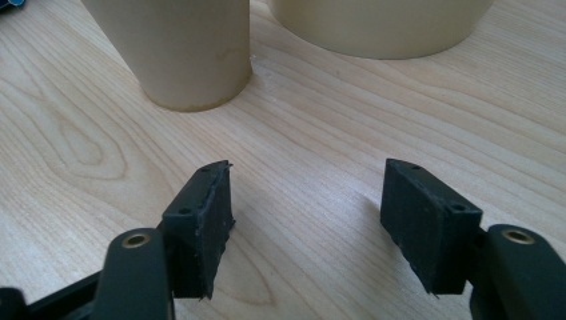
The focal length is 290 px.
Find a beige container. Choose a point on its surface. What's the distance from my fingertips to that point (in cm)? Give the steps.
Where the fingertips would meet: pixel (305, 176), depth ≈ 11.2 cm
Beige container: pixel (382, 30), depth ≈ 13.8 cm
Ahead = object depth - fingertip depth = 13.8 - 11.2 = 2.6 cm
Right of the fingertips ≈ 3.9 cm
Down from the fingertips ≈ -6.9 cm
Total distance = sqrt(ahead^2 + right^2 + down^2) = sqrt(2.6^2 + 3.9^2 + (-6.9)^2) = 8.3 cm
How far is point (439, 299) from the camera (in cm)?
9.2
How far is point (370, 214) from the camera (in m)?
0.11
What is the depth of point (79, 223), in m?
0.11
